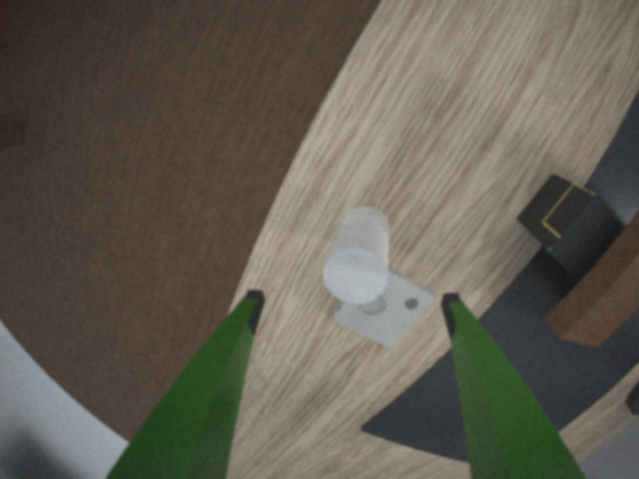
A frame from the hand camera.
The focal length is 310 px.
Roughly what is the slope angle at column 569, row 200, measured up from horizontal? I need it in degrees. 90
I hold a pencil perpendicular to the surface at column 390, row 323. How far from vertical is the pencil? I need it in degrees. 0
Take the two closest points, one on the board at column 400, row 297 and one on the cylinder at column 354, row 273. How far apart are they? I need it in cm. 0.6
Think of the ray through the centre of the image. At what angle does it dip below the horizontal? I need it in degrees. 63
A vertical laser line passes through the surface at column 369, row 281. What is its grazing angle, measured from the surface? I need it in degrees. 90
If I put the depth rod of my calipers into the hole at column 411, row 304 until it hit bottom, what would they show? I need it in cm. 0.8
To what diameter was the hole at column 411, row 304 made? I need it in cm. 1.1
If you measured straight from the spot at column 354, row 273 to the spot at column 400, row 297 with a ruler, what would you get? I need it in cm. 8.4
